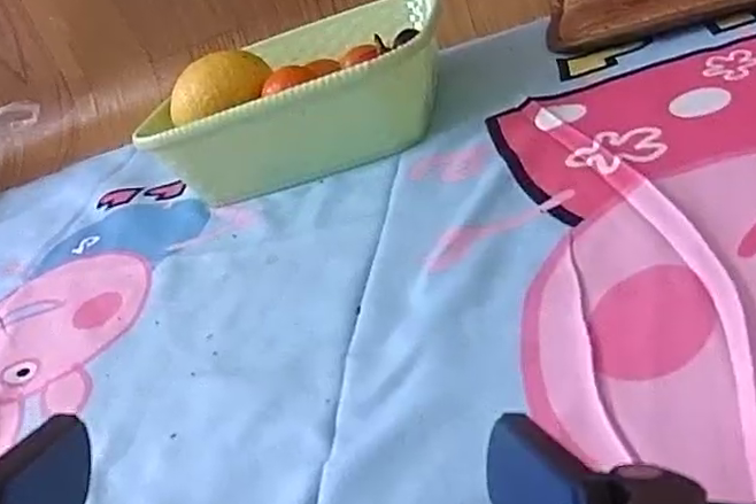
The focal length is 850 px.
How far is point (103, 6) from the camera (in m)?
0.553
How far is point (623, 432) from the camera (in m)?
0.171
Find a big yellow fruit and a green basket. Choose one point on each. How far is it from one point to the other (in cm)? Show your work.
Big yellow fruit: at (225, 78), depth ~ 38.1 cm
Green basket: at (360, 114), depth ~ 33.7 cm
Gap across the image ~ 6.1 cm
Depth gap = 38.1 - 33.7 = 4.4 cm
Total distance = sqrt(gap across the image**2 + depth gap**2) = sqrt(6.1**2 + 4.4**2) = 7.5 cm
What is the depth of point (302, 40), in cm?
45.7
